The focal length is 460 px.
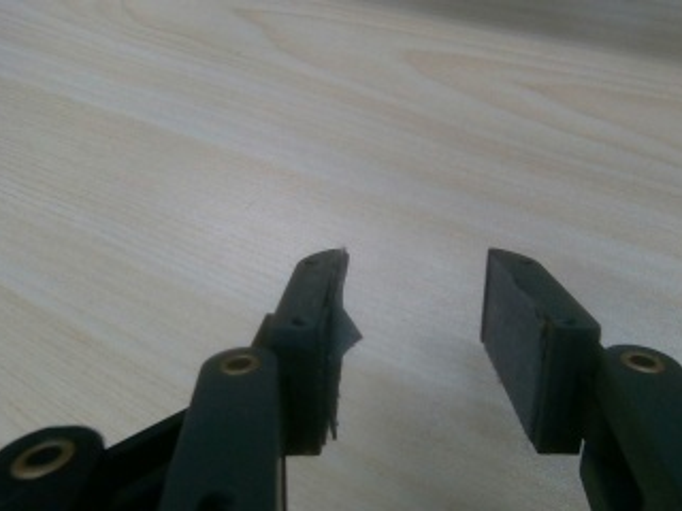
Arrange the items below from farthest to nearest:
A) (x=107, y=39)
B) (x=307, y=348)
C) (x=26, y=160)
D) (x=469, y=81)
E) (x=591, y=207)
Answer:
(x=107, y=39) > (x=26, y=160) > (x=469, y=81) > (x=591, y=207) > (x=307, y=348)

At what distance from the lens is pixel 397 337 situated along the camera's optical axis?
13.9 centimetres

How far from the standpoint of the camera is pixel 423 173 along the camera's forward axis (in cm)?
16.1

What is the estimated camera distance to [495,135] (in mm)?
161

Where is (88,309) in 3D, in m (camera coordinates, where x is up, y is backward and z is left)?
(-0.019, -0.165, 0.087)

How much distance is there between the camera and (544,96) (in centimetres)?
16.3

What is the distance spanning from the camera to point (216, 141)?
185mm

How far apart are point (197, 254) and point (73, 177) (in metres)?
0.070

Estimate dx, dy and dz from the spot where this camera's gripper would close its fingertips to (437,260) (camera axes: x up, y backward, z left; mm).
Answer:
(5, -35, -15)

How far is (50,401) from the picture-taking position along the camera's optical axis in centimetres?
15.4

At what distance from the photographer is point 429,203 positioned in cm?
15.5

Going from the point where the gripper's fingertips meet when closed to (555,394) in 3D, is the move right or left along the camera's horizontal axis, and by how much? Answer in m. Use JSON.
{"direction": "right", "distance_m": 0.018}

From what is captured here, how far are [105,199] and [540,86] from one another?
17.0cm

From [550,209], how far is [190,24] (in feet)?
0.590

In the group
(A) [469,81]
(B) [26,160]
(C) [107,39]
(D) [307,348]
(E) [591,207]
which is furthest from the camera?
(C) [107,39]

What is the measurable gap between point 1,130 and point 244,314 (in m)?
0.151

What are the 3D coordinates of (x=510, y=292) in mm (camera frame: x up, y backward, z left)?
(-7, -87, -33)

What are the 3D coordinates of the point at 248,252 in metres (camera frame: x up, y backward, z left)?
(0.001, -0.162, 0.031)

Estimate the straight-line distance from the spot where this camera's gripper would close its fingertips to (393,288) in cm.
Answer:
3.4

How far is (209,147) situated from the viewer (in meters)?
0.185

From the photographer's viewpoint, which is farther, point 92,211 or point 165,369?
point 92,211

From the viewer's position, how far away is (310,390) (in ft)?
0.241

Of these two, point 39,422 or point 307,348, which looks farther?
point 39,422

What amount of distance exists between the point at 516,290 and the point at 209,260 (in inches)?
4.40

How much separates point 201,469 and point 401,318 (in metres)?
0.097

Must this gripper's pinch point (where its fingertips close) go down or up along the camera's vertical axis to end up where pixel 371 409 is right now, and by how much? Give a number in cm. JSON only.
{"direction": "down", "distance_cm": 3.8}
